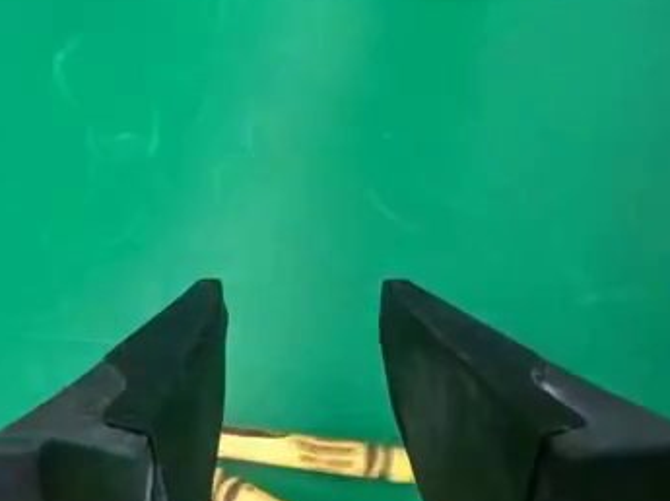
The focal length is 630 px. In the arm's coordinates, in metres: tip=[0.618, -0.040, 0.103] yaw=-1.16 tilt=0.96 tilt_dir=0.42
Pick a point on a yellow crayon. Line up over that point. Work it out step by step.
Yellow crayon: pixel (344, 457)
Spot straight below the gripper: (287, 431)
Offset right in the picture ≈ 0.014 m
Offset up in the picture ≈ -0.007 m
Picture right, in the arm's axes = (cos(yaw), sin(yaw)) = (cos(-1.16), sin(-1.16)) = (0.399, -0.917)
Picture up, in the arm's axes = (-sin(yaw), cos(yaw)) = (0.917, 0.399)
Move = offset right × picture right + offset up × picture up = 0.014 × (0.399, -0.917) + (-0.007) × (0.917, 0.399) = (-0.001, -0.016) m
New position = tip + move = (0.618, -0.040) + (-0.001, -0.016) = (0.617, -0.056) m
Length of the move = √((-0.001)² + (-0.016)²) = 0.016 m
Lined up to begin with (within 0.02 m)? 0.016 < 0.02, so yes
